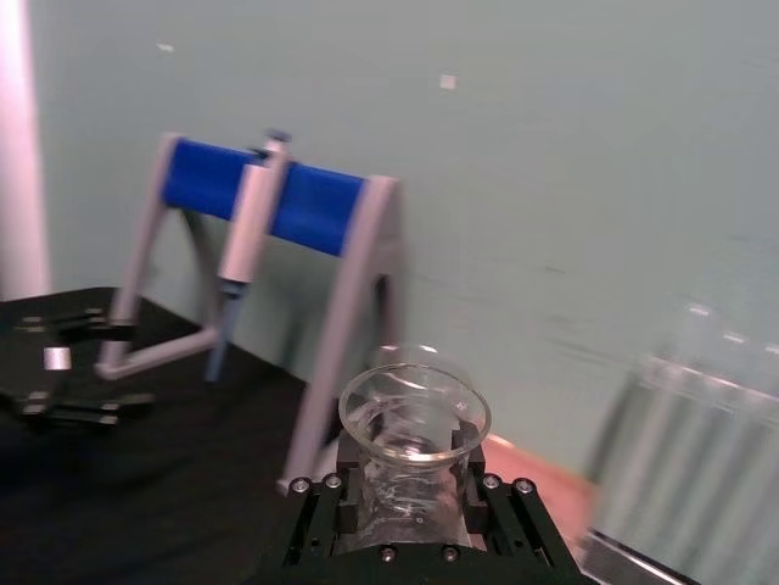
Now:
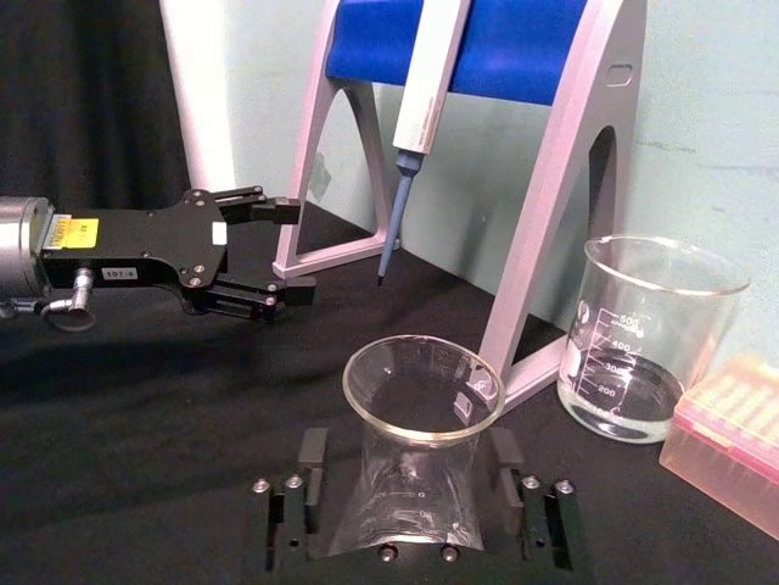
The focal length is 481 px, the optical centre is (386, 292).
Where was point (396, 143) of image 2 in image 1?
[223, 274]
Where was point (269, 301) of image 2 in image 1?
[109, 420]
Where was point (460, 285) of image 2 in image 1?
[284, 378]
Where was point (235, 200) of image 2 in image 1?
[73, 323]
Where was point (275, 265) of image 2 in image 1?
[103, 366]
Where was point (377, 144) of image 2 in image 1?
[207, 252]
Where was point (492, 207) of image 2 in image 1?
[309, 312]
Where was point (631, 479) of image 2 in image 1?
hidden
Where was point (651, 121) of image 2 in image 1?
[417, 260]
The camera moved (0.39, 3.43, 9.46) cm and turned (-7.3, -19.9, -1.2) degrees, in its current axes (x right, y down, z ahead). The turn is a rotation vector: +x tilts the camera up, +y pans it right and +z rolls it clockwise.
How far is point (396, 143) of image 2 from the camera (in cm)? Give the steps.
Same point in image 1: (223, 274)
Lens distortion: small
With the camera's turn undone = (223, 274) rotated by (7.3, 19.9, 1.2) degrees = (396, 212)
Parallax in y = 212 - 143 = 69 px
Pixels from centre = 212 - 292 = -80 px
Depth = (focal length * move down - pixels from centre * move ahead) / parallax = (481 * 3.43 - (-80) * 9.46) / 69 = (1649.83 - (-756.8)) / 69 = 2406.63 / 69 = 34.9 cm
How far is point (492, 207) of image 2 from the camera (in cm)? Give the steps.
Same point in image 1: (309, 312)
Lens distortion: small
With the camera's turn undone = (309, 312) rotated by (7.3, 19.9, 1.2) degrees = (478, 250)
Parallax in y = 250 - 207 = 43 px
Pixels from centre = 250 - 292 = -42 px
Depth = (focal length * move down - pixels from centre * move ahead) / parallax = (481 * 3.43 - (-42) * 9.46) / 43 = (1649.83 - (-397.32)) / 43 = 2047.15 / 43 = 47.6 cm
